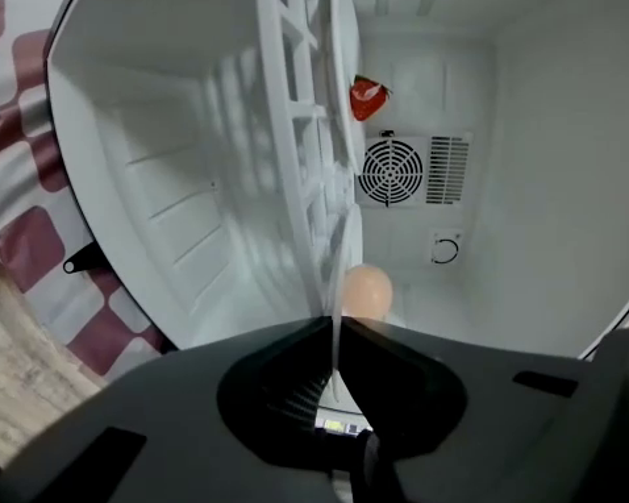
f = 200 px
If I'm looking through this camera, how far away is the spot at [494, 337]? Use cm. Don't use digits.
eighteen centimetres
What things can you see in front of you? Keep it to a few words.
A strawberry, an egg, vents, a white container and a cloth
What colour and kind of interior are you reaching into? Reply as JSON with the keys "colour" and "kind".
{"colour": "white", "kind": "plastic-lined compartment, like a small fridge or cooler"}
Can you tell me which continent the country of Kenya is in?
Kenya is in Africa.
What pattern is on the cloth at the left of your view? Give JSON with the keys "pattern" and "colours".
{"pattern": "checked", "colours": ["dark red", "white"]}
